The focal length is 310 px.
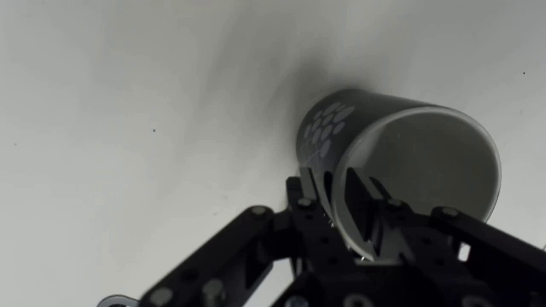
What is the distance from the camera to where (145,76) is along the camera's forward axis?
0.221 meters

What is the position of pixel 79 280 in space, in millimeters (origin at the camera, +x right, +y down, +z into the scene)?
(-159, 103, 257)

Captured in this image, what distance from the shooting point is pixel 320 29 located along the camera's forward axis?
221 millimetres

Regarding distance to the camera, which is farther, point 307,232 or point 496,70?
point 496,70

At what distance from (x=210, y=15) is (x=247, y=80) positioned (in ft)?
0.164

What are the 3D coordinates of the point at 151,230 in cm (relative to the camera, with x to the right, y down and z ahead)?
(-9.8, 6.1, 25.1)

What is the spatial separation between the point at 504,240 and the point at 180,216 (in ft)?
0.690

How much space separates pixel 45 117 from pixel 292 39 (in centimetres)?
18.2

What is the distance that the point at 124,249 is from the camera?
25.3 centimetres

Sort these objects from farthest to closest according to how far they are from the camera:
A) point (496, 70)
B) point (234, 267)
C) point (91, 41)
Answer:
point (496, 70)
point (91, 41)
point (234, 267)

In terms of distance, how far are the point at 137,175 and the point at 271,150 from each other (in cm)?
10.4

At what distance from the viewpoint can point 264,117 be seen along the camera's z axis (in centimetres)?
23.4

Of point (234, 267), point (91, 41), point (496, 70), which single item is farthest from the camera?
point (496, 70)

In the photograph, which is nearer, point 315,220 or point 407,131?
point 315,220

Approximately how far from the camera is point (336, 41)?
224mm

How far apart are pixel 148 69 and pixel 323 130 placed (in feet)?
0.430

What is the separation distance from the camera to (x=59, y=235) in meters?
0.246

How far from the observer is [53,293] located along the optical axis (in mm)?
258

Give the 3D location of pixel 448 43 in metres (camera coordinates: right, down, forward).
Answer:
(0.128, -0.081, 0.230)

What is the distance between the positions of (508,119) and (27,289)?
0.410m

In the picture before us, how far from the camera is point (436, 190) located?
19.7 cm

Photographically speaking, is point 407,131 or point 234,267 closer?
point 234,267

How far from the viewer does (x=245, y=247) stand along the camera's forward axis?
101 millimetres
